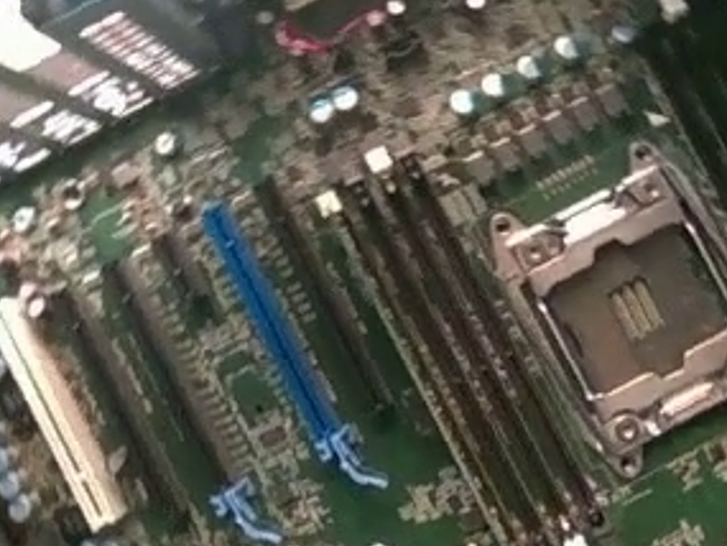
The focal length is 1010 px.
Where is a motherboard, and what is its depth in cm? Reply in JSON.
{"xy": [496, 294], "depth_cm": 35.4}
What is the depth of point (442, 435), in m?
0.354
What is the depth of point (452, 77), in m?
0.359
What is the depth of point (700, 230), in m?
0.350
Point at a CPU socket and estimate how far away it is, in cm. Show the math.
Position in the image: (649, 312)
Edge pixels: (582, 202), (706, 411)
Apparent size = √((706 − 582)² + (411 − 202)²) = 243 px
Physical size ≈ 8.4 cm
Distance = focal length × physical size ÷ apparent size = 1010 × 8.4 ÷ 243 = 34.9 cm
